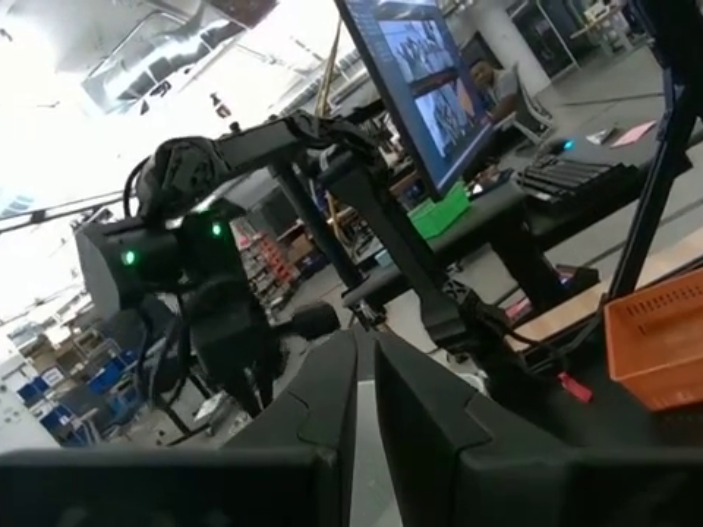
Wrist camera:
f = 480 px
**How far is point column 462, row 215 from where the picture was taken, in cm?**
Close to 106.1cm.

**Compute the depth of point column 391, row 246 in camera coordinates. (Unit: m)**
Somewhere near 0.624m.

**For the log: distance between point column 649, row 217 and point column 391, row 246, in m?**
Somewhere around 0.300m.

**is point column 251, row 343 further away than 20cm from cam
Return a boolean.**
true

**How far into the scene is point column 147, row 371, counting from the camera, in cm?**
Roughly 40.0cm.

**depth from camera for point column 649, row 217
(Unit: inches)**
I'd say 22.4in.

